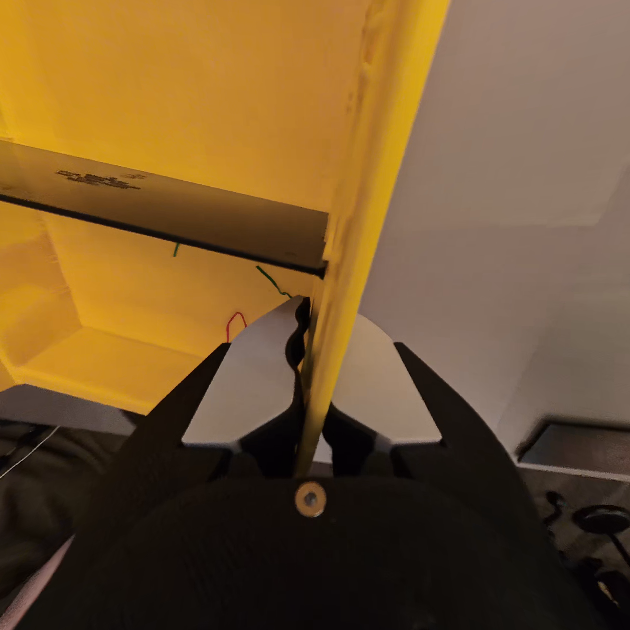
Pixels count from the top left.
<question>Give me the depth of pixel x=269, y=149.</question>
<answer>That's 134 mm.</answer>
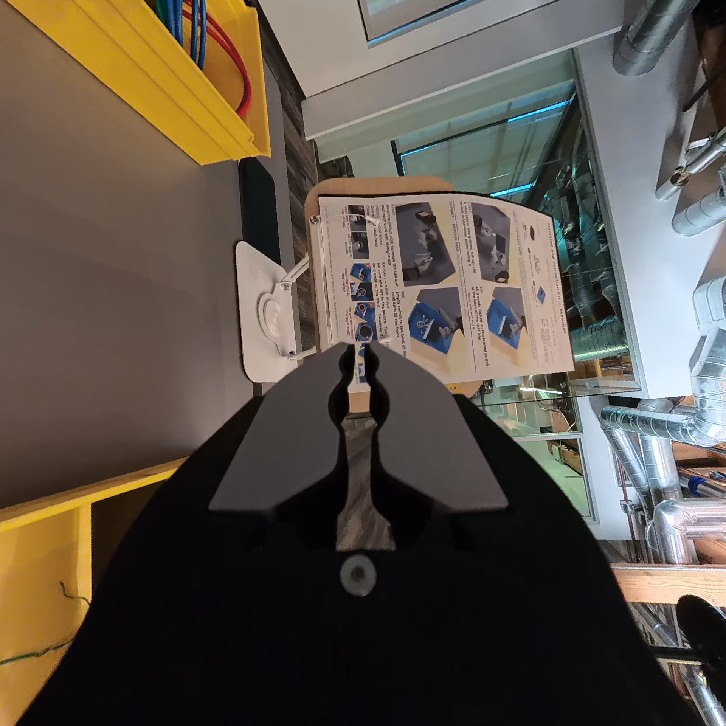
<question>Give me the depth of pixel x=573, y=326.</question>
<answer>That's 4608 mm.</answer>
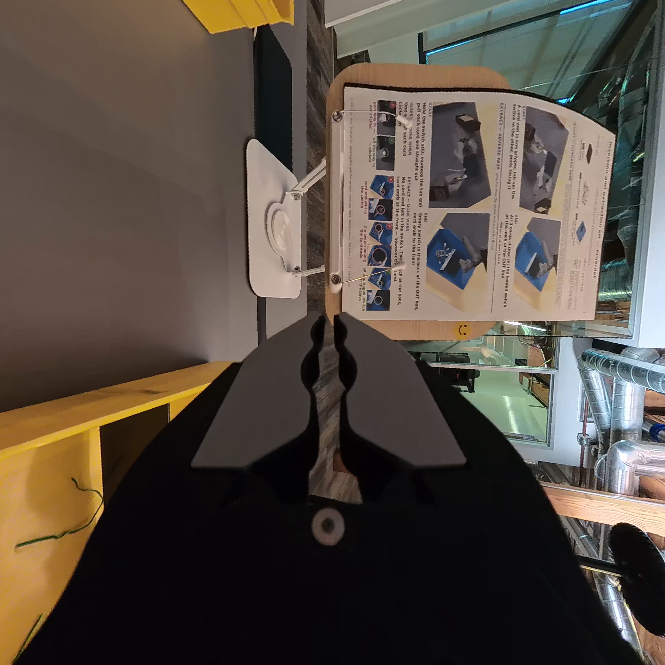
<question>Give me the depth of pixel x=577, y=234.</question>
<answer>That's 407 mm.</answer>
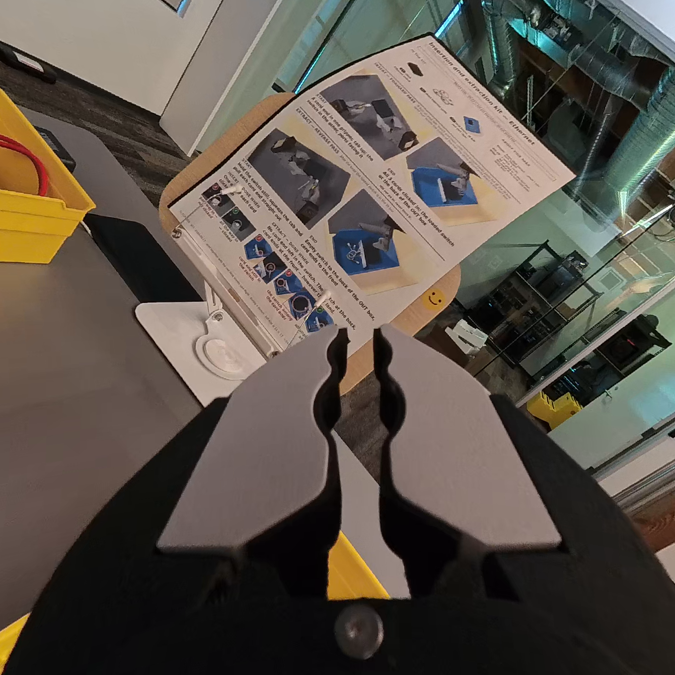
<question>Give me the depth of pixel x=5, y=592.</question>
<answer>That's 283 mm.</answer>
